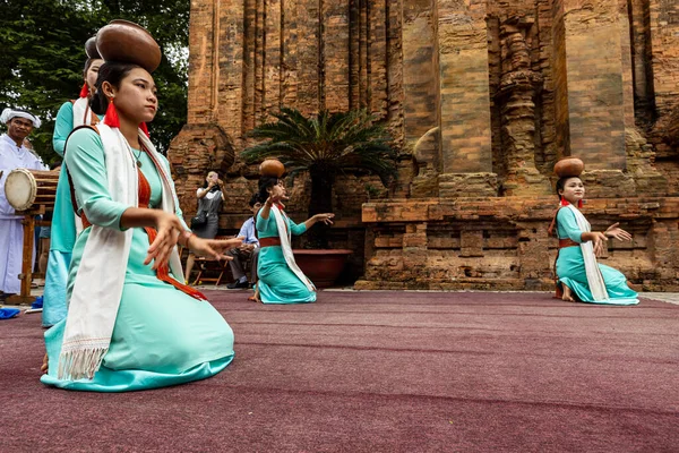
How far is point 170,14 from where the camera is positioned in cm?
1620

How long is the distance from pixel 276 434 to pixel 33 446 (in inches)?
27.6

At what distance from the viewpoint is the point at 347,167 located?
8266 mm

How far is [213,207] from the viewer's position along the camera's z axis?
8305 mm

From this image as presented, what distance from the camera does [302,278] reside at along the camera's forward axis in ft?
16.7

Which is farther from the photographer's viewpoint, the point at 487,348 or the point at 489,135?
the point at 489,135

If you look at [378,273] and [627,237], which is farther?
[378,273]

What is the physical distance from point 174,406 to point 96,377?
436 mm

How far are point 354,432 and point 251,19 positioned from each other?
11.1m

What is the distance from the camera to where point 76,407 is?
153 centimetres

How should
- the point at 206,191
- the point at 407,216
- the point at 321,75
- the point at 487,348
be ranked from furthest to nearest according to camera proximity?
the point at 321,75
the point at 206,191
the point at 407,216
the point at 487,348

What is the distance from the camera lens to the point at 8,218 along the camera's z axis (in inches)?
197

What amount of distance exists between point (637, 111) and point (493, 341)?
26.5ft

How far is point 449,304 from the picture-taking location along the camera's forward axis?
15.4ft

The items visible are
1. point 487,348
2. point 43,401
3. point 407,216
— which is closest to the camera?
point 43,401

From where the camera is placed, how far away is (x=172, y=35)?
15547mm

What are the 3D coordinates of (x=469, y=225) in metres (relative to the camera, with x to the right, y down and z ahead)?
(2.06, -0.01, 6.66)

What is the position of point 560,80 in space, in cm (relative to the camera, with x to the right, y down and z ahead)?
(411, -270, 780)

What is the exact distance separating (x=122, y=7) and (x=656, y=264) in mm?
18244

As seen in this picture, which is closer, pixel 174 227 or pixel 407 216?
pixel 174 227

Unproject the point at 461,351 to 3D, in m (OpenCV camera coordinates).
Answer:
(0.71, 0.73, 2.44)

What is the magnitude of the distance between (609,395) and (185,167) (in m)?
9.19

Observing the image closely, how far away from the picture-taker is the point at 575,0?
7.45 m
